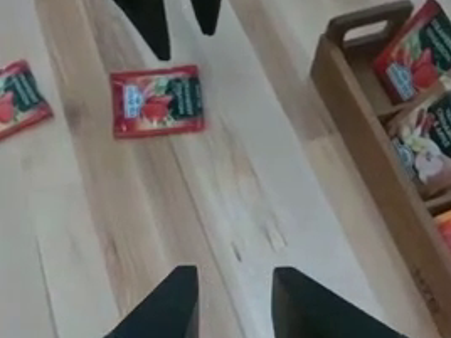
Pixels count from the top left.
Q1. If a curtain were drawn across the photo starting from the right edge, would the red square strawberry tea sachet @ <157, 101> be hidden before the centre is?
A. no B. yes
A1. A

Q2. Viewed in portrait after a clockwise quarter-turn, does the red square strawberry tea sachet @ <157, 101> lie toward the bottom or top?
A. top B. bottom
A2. A

